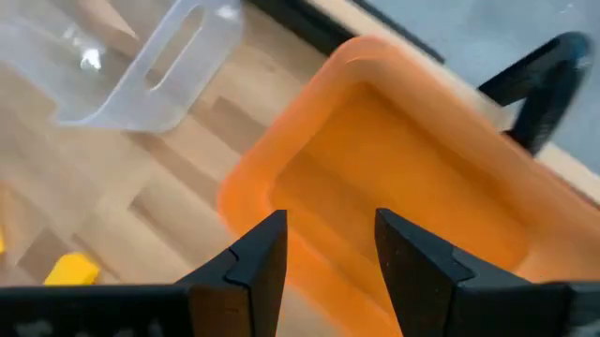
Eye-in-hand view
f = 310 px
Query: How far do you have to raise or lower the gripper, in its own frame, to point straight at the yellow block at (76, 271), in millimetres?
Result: Down 96 mm
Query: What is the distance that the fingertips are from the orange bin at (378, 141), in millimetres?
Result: 126 mm
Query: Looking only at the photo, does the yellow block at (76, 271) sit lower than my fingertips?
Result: Yes
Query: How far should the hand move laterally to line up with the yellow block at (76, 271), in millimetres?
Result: Left 183 mm
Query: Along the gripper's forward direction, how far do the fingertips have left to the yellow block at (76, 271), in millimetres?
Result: 88 mm
